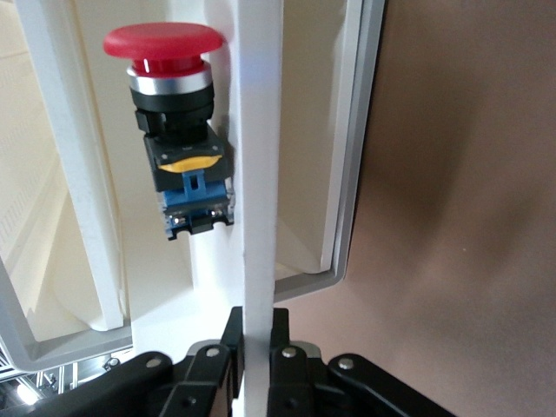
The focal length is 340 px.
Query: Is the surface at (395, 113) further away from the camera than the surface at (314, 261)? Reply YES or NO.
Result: NO
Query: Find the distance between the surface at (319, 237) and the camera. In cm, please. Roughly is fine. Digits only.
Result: 34
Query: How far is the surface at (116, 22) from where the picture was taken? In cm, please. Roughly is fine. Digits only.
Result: 21
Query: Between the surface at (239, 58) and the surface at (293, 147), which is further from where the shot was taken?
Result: surface at (293, 147)
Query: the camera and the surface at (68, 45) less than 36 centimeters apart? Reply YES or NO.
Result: YES
